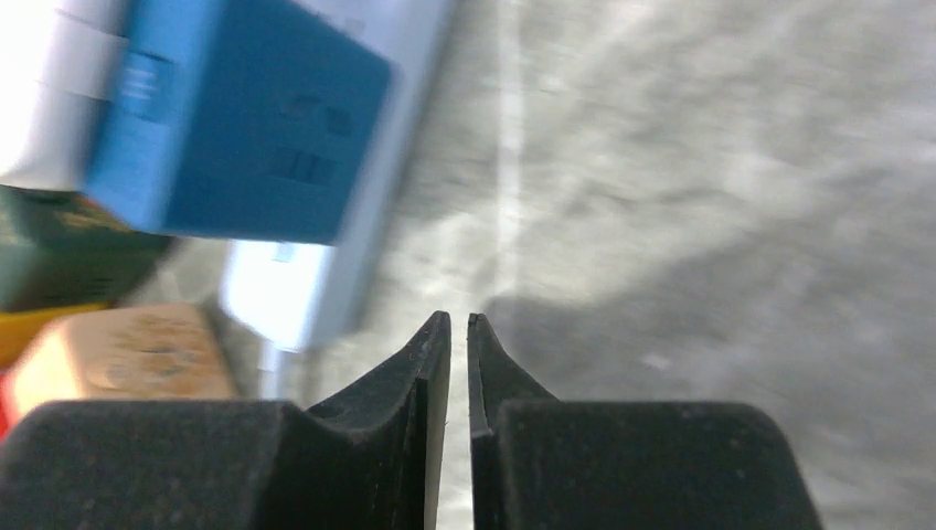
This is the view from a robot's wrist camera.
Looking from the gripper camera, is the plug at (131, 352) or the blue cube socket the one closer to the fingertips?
The blue cube socket

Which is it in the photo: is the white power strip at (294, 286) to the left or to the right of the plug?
Right

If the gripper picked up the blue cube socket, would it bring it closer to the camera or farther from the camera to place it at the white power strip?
Farther

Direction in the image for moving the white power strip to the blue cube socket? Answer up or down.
Up

